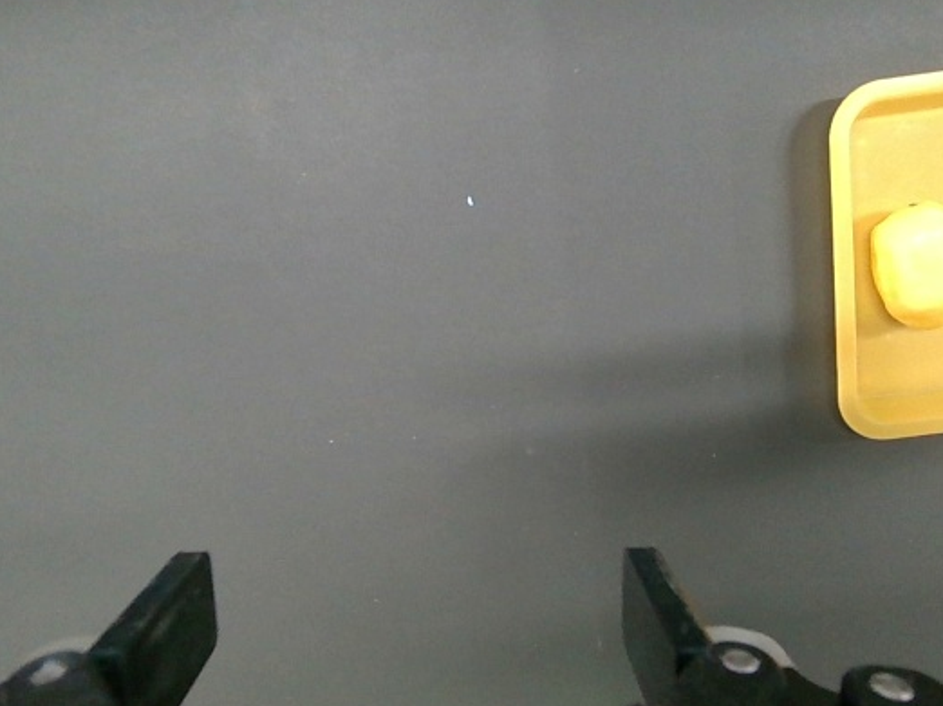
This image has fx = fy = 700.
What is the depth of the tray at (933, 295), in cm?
50.9
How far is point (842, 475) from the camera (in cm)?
55.7
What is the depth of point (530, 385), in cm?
54.7
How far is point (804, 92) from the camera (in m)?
0.507
